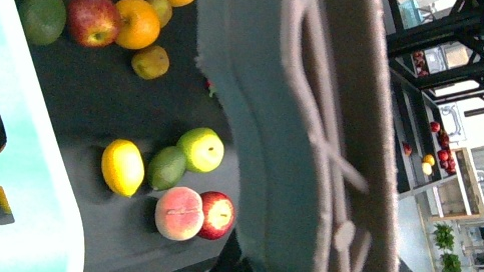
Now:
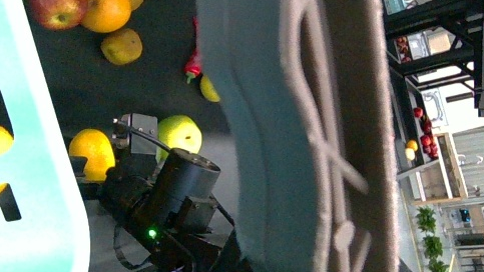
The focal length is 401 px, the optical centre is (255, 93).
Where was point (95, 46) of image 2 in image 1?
[127, 62]
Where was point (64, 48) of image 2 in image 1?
[100, 65]
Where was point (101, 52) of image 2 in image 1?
[132, 68]
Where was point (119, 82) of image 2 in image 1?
[148, 96]
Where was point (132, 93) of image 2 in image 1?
[159, 106]
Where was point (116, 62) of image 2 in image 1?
[145, 77]
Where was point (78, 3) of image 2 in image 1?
[113, 22]
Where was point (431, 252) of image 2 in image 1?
on the gripper
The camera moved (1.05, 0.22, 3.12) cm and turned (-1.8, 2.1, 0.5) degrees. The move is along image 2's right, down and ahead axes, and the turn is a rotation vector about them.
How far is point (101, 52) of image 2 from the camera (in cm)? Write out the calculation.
In image 1: (132, 68)
Lens distortion: small
Without the rotation = (132, 68) rotated by (1.8, -2.1, -0.5) degrees = (115, 56)
Disparity in x = 115 − 101 = 14 px
Pixels from centre = 115 − 255 = -140 px
Depth = (focal length × move right − pixels from centre × move ahead) ÷ disparity = (401 × 1.05 − (-140) × 3.12) ÷ 14 = (421.05 − (-436.8)) ÷ 14 = 857.85 ÷ 14 = 61.3 cm
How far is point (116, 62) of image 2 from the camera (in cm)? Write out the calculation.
In image 1: (145, 77)
Lens distortion: small
Without the rotation = (145, 77) rotated by (1.8, -2.1, -0.5) degrees = (129, 65)
Disparity in x = 129 − 116 = 13 px
Pixels from centre = 129 − 255 = -126 px
Depth = (focal length × move right − pixels from centre × move ahead) ÷ disparity = (401 × 1.05 − (-126) × 3.12) ÷ 13 = (421.05 − (-393.12)) ÷ 13 = 814.17 ÷ 13 = 62.6 cm
